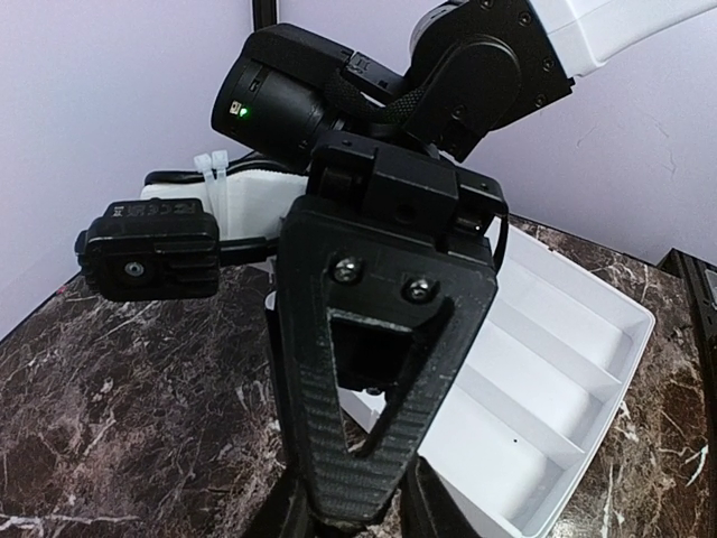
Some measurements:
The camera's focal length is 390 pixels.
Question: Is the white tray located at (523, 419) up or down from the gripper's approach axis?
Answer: down

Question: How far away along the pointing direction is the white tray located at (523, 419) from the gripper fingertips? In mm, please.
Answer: 122 mm

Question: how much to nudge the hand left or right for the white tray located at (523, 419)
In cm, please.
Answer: right by 13 cm

